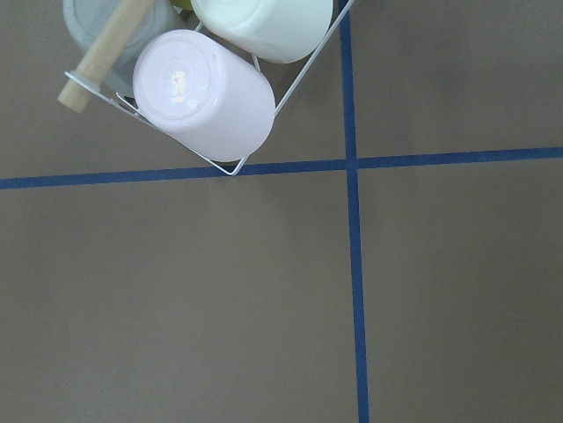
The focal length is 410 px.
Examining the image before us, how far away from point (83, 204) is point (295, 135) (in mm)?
217

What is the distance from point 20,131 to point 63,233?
11.0cm

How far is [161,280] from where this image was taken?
15.61 inches

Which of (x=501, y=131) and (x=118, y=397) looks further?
(x=118, y=397)

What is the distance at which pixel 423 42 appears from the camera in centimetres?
37.8

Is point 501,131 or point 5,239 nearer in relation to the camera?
point 501,131

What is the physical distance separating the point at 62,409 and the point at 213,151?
0.320 m

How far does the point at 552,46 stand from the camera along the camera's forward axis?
1.217ft

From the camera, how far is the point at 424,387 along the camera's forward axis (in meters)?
0.383

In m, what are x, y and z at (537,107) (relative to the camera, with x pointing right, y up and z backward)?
(0.233, 0.098, -0.373)

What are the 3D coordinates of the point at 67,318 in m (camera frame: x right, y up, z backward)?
(-0.212, -0.103, -0.403)

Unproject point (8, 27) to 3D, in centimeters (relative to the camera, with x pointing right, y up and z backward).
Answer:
(-27.0, 18.4, -40.1)

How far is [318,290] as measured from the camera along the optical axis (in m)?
0.388

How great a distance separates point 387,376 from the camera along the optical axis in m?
0.385

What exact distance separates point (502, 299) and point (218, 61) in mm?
326

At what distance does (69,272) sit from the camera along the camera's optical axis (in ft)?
1.319

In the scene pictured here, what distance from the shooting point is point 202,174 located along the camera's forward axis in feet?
1.287

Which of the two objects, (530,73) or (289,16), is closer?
(289,16)

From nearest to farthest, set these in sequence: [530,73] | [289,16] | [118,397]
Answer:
[289,16] → [530,73] → [118,397]

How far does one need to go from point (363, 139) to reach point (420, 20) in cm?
12.1

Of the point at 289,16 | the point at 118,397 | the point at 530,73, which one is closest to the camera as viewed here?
the point at 289,16

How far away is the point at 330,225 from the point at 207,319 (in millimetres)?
149

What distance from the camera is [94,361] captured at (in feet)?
1.319
